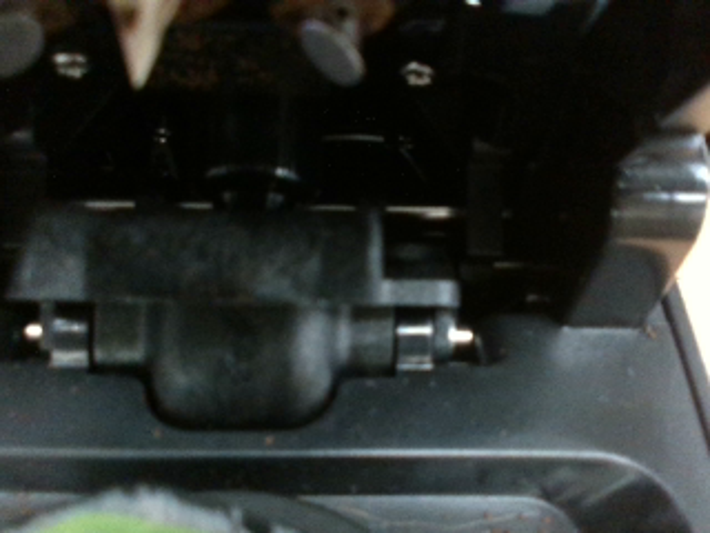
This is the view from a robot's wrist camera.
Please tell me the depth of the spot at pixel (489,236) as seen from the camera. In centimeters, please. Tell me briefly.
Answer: Around 9.8 cm.
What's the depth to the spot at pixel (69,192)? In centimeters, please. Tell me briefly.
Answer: The depth is 10.4 cm.
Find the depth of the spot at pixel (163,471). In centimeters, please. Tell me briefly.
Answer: Maybe 8.1 cm.
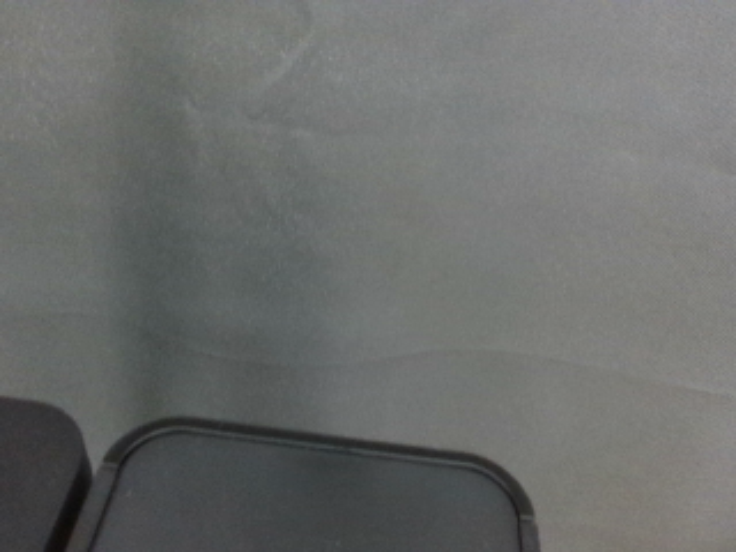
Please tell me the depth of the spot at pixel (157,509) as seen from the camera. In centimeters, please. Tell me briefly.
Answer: Around 18.2 cm.
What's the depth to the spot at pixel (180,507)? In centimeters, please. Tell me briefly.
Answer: The depth is 18.3 cm.
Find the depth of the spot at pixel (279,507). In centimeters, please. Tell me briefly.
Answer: Maybe 18.7 cm.
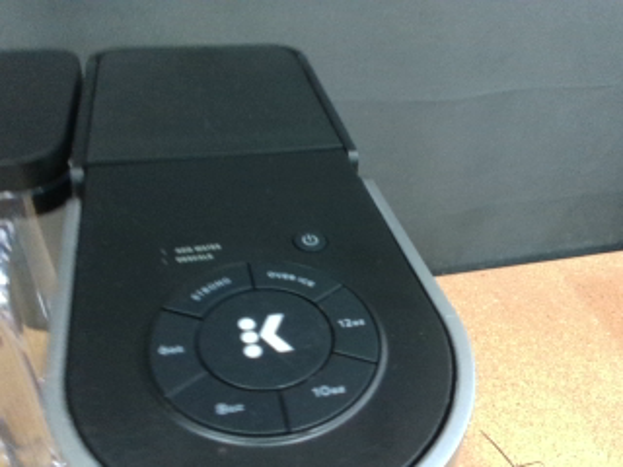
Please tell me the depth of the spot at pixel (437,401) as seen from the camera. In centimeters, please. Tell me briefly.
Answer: Around 16.1 cm.
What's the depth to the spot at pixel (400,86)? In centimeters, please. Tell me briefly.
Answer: The depth is 56.2 cm.
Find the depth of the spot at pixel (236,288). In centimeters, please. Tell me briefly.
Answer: Maybe 18.9 cm.
